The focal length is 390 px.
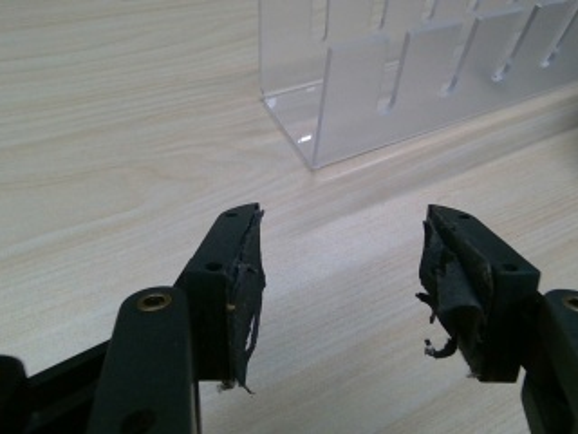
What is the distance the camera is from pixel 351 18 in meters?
0.218

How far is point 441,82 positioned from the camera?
0.193m

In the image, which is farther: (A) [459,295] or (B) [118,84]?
(B) [118,84]

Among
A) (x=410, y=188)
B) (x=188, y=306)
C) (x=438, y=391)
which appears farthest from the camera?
(x=410, y=188)

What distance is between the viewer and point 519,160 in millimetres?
218

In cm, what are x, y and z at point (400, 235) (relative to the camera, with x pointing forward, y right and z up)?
(18.4, 5.3, -0.9)

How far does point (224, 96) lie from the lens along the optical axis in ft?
0.779

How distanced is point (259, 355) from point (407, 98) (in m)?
0.138

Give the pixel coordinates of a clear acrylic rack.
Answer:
(434,73)

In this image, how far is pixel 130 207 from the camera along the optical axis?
0.187m

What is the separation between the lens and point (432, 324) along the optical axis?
0.158 metres

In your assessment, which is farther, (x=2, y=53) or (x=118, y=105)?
(x=2, y=53)

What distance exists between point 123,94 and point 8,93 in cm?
6.3

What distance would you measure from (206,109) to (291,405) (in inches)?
6.52

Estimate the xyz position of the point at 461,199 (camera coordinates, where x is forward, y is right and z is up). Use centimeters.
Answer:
(19.8, 8.9, 0.9)

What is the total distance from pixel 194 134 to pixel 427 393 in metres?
0.169

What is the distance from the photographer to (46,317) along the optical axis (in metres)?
0.154

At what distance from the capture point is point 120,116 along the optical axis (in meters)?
0.223
